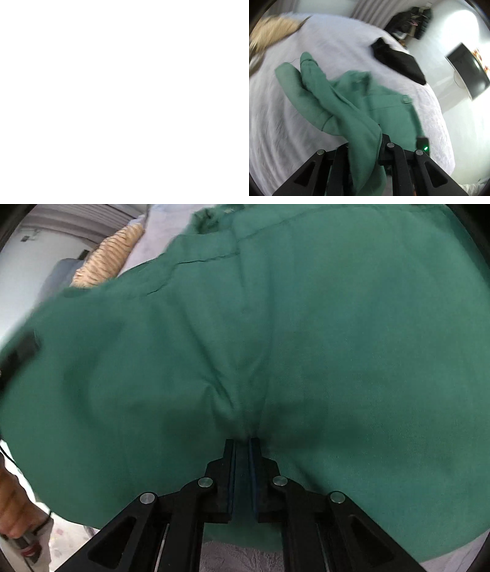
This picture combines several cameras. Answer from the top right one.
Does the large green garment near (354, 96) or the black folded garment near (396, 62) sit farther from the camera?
The black folded garment.
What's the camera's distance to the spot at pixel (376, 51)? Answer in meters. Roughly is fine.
About 0.46 meters.
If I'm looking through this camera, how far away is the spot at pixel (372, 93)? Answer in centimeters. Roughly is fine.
About 32 centimeters.
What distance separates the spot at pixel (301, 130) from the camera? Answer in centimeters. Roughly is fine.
About 17 centimeters.
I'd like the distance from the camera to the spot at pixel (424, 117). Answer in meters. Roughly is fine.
About 0.38 meters.
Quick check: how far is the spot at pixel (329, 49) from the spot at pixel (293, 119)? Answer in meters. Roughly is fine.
About 0.34 meters.
